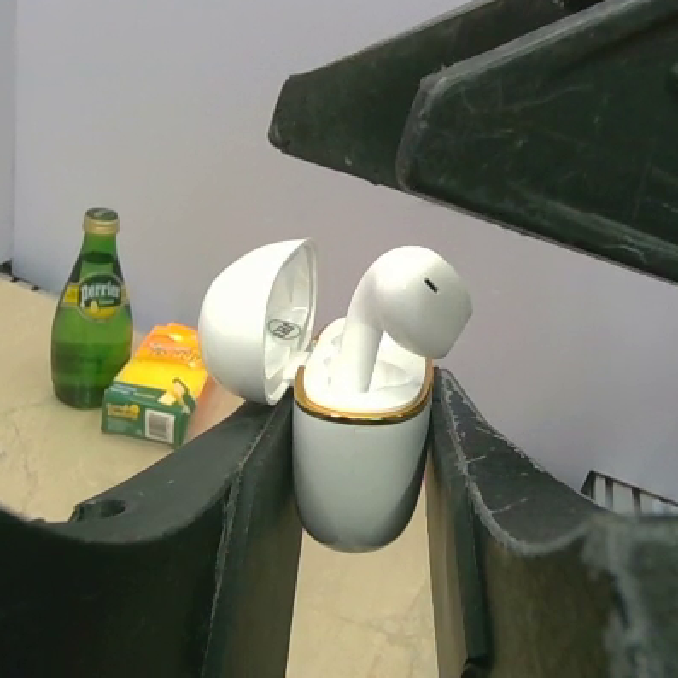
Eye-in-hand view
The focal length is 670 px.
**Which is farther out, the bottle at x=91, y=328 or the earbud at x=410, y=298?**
bottle

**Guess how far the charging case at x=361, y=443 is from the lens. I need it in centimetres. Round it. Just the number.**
11

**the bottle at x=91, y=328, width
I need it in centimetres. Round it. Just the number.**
6

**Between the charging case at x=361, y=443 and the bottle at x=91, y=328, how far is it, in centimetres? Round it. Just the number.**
54

